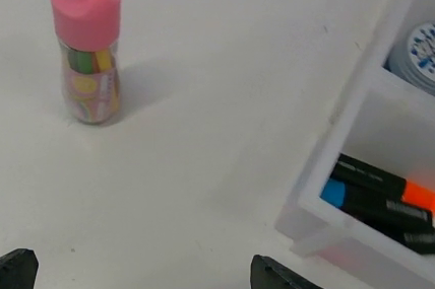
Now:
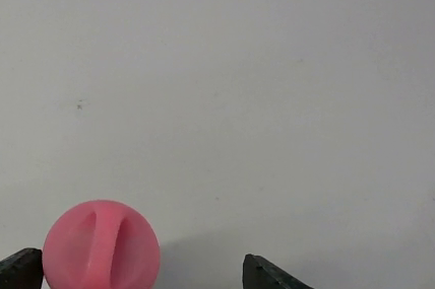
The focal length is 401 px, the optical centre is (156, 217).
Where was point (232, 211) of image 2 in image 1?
[176, 37]
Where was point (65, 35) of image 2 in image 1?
out of view
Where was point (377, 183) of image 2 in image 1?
[278, 14]
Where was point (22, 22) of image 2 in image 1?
out of view
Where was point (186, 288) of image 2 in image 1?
[149, 87]
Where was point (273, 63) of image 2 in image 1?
out of view
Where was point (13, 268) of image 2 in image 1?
on the gripper
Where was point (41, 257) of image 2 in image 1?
on the gripper
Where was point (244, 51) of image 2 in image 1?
out of view
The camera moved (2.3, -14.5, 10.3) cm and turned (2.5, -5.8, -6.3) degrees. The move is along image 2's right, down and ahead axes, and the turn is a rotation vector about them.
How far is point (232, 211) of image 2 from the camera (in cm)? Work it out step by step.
Match in image 1: (176, 37)
Lens distortion: small
Without the rotation = (176, 37) rotated by (-2.5, 5.8, 6.3) degrees = (235, 61)
Shift in y = 61 - 211 = -150 px
Pixels from centre = 61 - 217 = -156 px
Depth = (focal length * move down - pixels from centre * move ahead) / shift = (401 * (-14.5) - (-156) * 10.3) / (-150) = (-5814.5 - (-1606.8)) / (-150) = -4207.7 / (-150) = 28.1 cm
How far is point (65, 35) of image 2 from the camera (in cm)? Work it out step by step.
Match in image 1: out of view, so can't triangulate
Depth ≈ 32.2 cm
